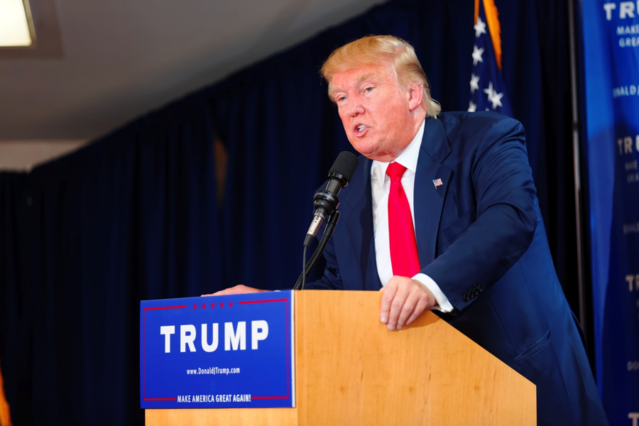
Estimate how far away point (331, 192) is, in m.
2.664
